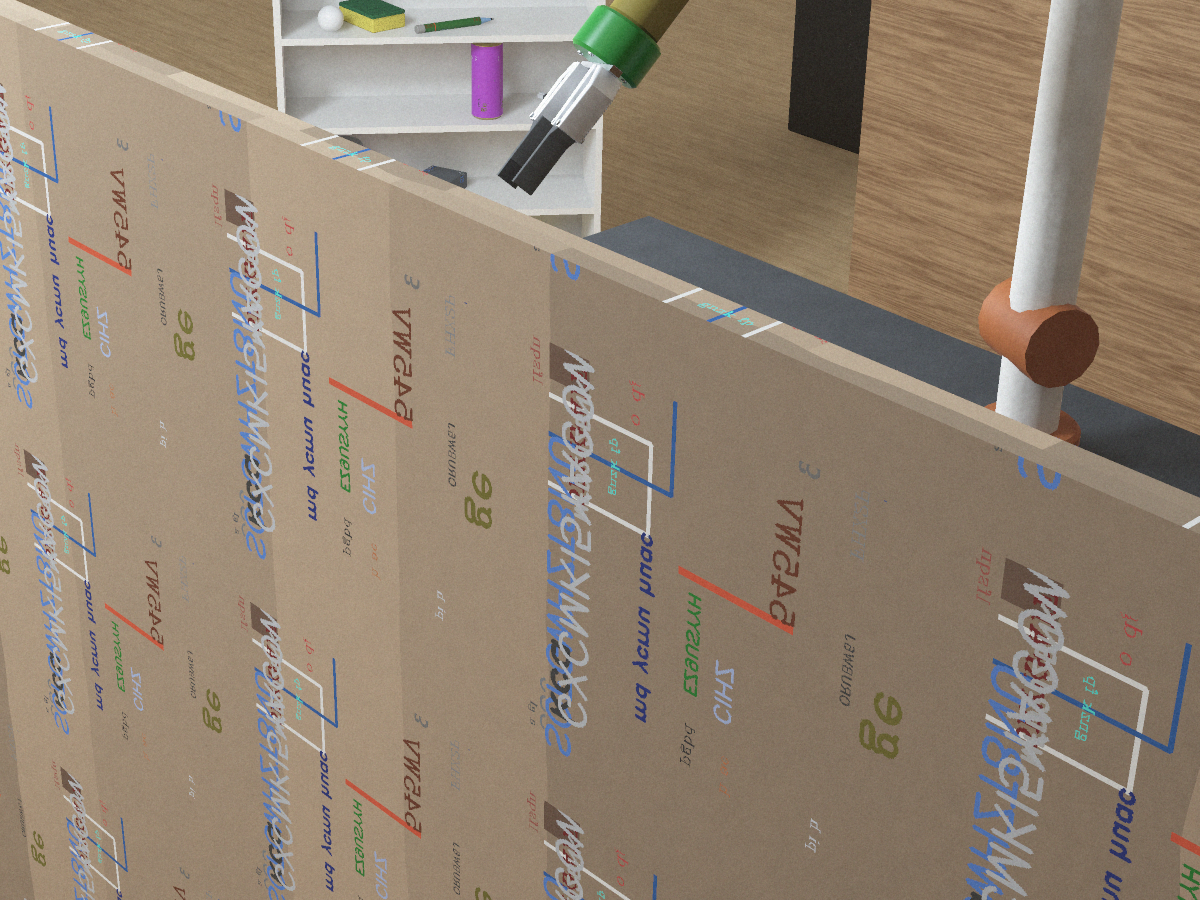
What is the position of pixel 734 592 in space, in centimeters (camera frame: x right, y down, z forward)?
(5.1, 5.4, 82.2)

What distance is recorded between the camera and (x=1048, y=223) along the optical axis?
71.40 inches

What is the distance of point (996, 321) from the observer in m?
1.882

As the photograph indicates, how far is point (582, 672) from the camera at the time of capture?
0.910m

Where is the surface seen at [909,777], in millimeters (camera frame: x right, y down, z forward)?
(112, 119, 782)

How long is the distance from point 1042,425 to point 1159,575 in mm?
1251

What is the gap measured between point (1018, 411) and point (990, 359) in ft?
0.783

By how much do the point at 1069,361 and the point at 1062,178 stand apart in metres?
0.166

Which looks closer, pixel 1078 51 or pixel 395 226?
pixel 395 226

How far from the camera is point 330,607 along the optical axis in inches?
41.24

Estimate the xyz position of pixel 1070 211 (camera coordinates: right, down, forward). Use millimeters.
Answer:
(395, -200, 1807)

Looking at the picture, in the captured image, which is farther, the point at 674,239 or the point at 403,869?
the point at 674,239

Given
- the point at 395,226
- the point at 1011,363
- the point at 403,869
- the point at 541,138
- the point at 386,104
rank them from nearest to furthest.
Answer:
the point at 395,226
the point at 403,869
the point at 541,138
the point at 1011,363
the point at 386,104

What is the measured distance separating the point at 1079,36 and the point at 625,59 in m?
0.392

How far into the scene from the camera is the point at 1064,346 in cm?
185.3

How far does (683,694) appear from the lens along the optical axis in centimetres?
86.4

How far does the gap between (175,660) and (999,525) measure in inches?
23.94

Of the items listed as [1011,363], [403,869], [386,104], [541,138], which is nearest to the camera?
[403,869]

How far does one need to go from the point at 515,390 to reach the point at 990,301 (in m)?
1.084

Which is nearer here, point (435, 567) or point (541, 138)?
point (435, 567)

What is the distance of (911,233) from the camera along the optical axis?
3.759 meters

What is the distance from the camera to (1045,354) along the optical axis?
6.069 feet

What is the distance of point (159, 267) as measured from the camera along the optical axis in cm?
106.8
